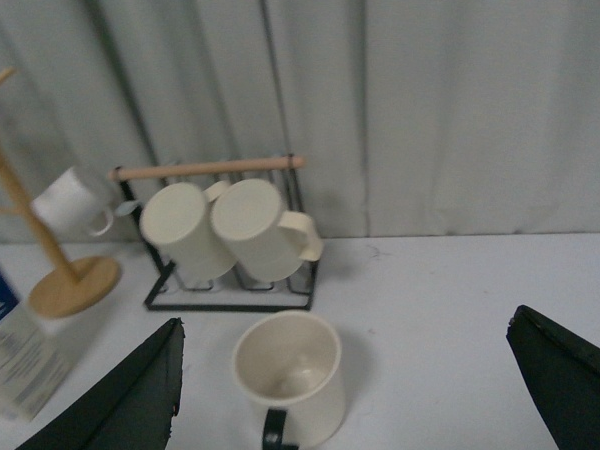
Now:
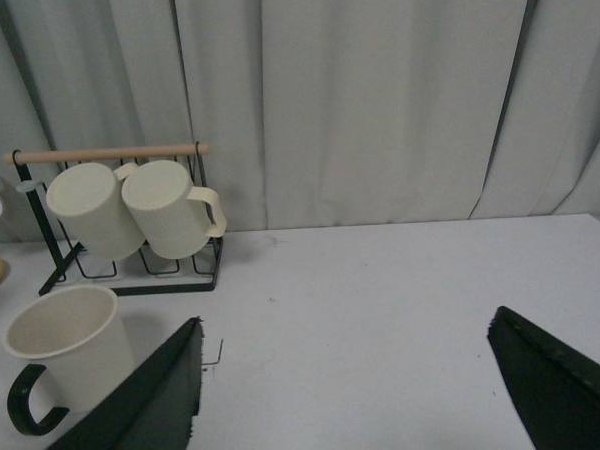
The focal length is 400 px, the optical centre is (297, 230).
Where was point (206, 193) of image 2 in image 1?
[299, 219]
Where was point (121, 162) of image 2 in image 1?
[214, 177]
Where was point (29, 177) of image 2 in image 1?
[130, 194]
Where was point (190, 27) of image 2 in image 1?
[282, 25]
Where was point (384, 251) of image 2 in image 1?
[510, 273]
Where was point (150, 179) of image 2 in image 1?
[240, 202]
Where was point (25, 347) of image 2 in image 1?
hidden
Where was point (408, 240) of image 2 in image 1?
[542, 259]
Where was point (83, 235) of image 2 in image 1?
[178, 256]
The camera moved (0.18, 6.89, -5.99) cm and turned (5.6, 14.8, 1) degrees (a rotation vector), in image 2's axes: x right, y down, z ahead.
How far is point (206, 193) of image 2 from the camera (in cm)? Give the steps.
In image 1: (299, 219)
Lens distortion: small
Without the rotation = (299, 219) rotated by (-5.6, -14.8, -1) degrees = (193, 260)
Parallax in y = 260 - 193 = 67 px
Pixels from centre = 260 - 230 = 30 px
Depth = (focal length * move down - pixels from centre * move ahead) / parallax = (400 * 6.89 - 30 * (-5.99)) / 67 = (2756 - (-179.7)) / 67 = 2935.7 / 67 = 43.8 cm
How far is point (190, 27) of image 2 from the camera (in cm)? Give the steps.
In image 1: (282, 25)
Lens distortion: small
Without the rotation = (282, 25) rotated by (-5.6, -14.8, -1) degrees = (175, 66)
Parallax in y = 66 - 27 = 39 px
Pixels from centre = 66 - 230 = -164 px
Depth = (focal length * move down - pixels from centre * move ahead) / parallax = (400 * 6.89 - (-164) * (-5.99)) / 39 = (2756 - 982.36) / 39 = 1773.64 / 39 = 45.5 cm
